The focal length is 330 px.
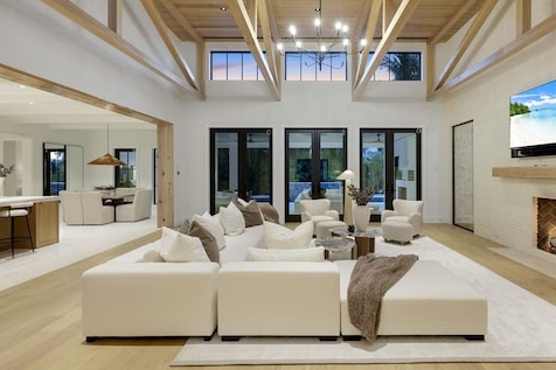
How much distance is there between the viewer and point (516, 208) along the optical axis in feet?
16.6

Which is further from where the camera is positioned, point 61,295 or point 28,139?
point 28,139

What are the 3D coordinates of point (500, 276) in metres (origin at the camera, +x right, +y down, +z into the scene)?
(2.78, 1.13, 3.87)

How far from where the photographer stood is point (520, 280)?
3.69 m

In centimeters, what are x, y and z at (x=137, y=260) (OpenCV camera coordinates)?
(-119, 65, 304)

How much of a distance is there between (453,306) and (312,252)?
1186 mm

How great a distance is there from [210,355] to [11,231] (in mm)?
5247

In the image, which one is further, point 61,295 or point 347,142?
point 347,142

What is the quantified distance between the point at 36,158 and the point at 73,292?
897cm

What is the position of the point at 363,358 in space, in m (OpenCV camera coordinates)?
(0.62, 1.22, 2.32)

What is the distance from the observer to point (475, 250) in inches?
202

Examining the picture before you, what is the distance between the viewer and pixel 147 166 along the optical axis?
1251cm

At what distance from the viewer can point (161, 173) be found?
8.11 meters

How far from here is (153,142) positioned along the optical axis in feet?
40.5

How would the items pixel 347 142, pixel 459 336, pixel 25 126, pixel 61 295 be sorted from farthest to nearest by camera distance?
pixel 25 126, pixel 347 142, pixel 61 295, pixel 459 336

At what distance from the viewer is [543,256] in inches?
176

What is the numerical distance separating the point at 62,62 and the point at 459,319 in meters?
5.27

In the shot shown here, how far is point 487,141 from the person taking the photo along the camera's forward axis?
5.89 metres

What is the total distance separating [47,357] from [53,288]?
1705mm

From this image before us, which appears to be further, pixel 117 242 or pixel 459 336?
pixel 117 242

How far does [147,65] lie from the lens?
550 cm

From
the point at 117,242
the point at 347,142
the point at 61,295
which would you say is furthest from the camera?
the point at 347,142

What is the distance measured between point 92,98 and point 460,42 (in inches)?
263
